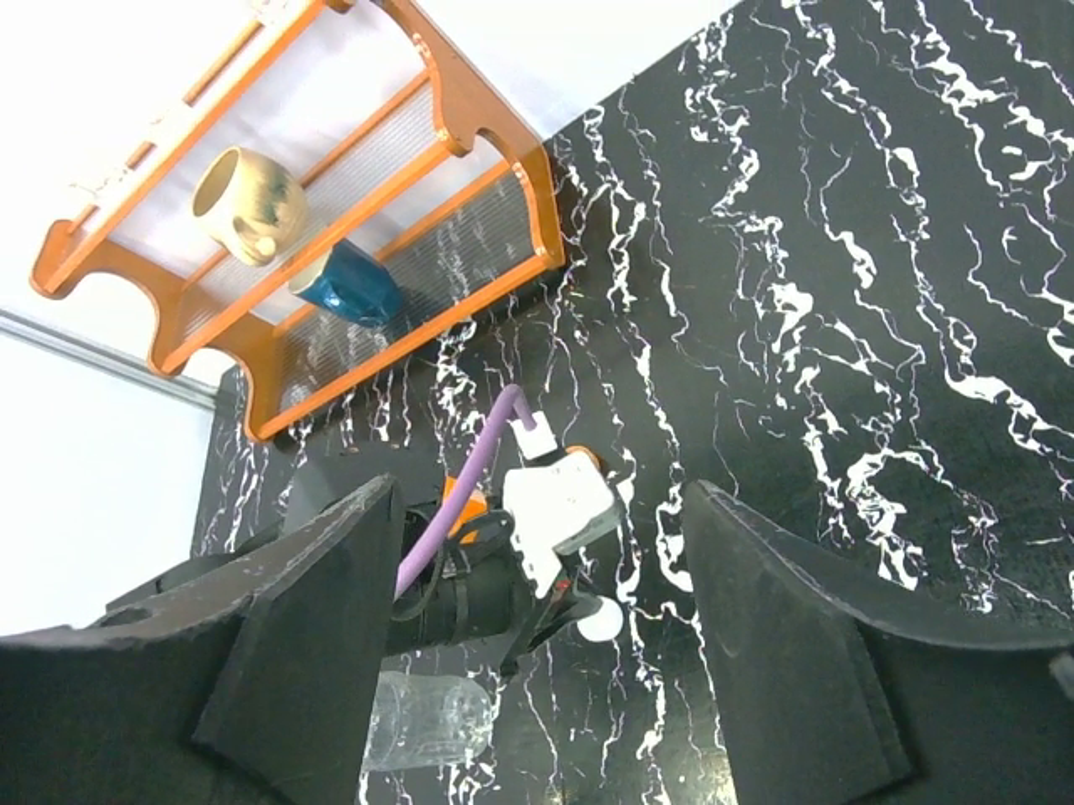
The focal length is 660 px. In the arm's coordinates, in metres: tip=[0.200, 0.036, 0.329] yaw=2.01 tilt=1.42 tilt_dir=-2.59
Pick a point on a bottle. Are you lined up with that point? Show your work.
Bottle: at (430, 720)
Spot straight below the gripper: (880, 657)
Offset right in the image ≈ -0.291 m
Offset up in the image ≈ -0.021 m
Image right, in the arm's axes = (cos(yaw), sin(yaw)) = (cos(2.01), sin(2.01)) = (-0.425, 0.905)
Image up, in the arm's axes = (-sin(yaw), cos(yaw)) = (-0.905, -0.425)
Move = offset right * image right + offset up * image up = -0.291 * (-0.425, 0.905) + (-0.021) * (-0.905, -0.425) = (0.143, -0.254) m
Target = tip + move = (0.200, 0.036) + (0.143, -0.254) = (0.343, -0.218) m
Distance to move = sqrt(0.143^2 + (-0.254)^2) = 0.291 m
Lined up (within 0.02 m)? 0.291 >= 0.02, so no
